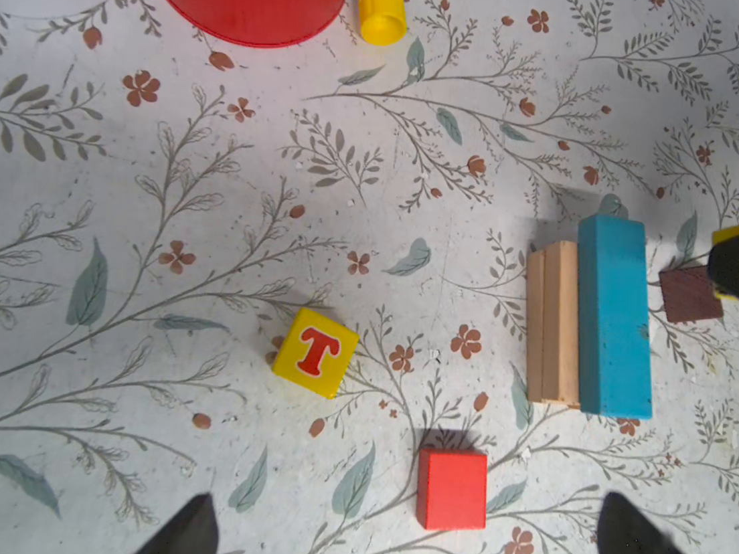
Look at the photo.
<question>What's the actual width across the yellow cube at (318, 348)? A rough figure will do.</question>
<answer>Around 3 centimeters, I'd say.</answer>
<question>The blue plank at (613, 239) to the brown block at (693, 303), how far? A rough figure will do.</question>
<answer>Around 9 centimeters, point to point.</answer>
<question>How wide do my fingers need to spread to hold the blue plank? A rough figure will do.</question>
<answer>Looks like 3 centimeters.</answer>
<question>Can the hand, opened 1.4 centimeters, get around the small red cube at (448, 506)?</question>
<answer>No.</answer>
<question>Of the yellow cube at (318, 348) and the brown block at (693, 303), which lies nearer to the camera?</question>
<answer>It looks like the yellow cube is nearer.</answer>
